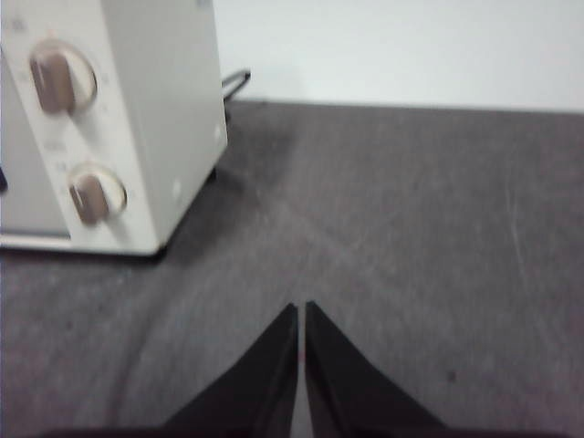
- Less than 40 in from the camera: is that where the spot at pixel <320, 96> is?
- yes
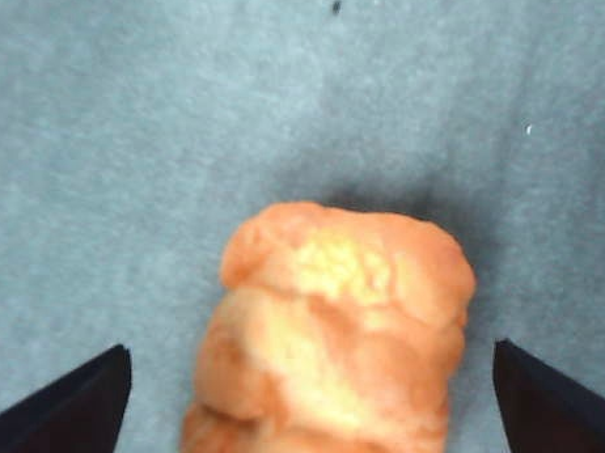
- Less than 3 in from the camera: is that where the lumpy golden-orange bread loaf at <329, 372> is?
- no
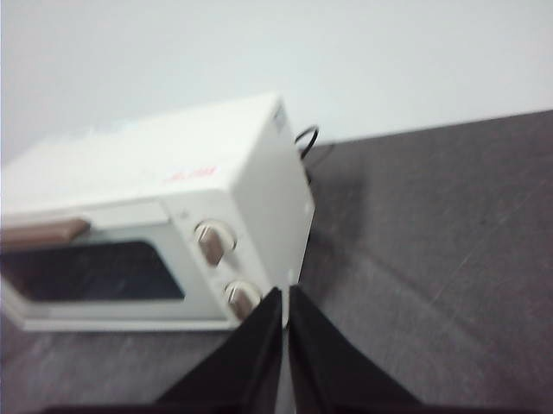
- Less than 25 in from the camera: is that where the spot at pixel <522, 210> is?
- yes
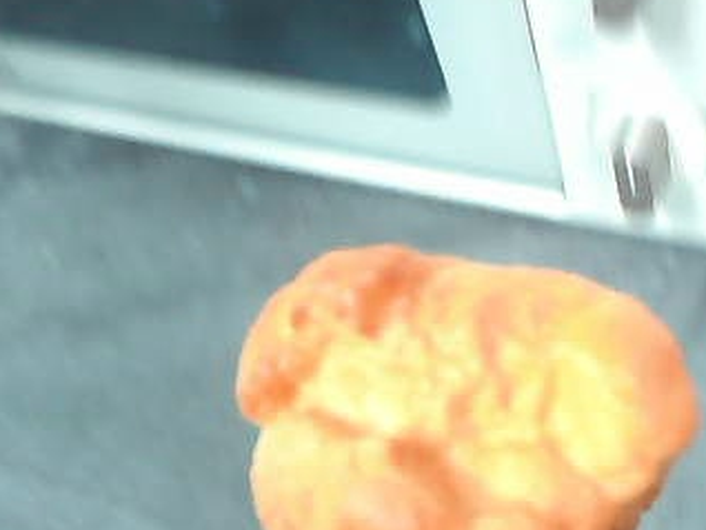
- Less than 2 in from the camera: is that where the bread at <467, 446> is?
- no
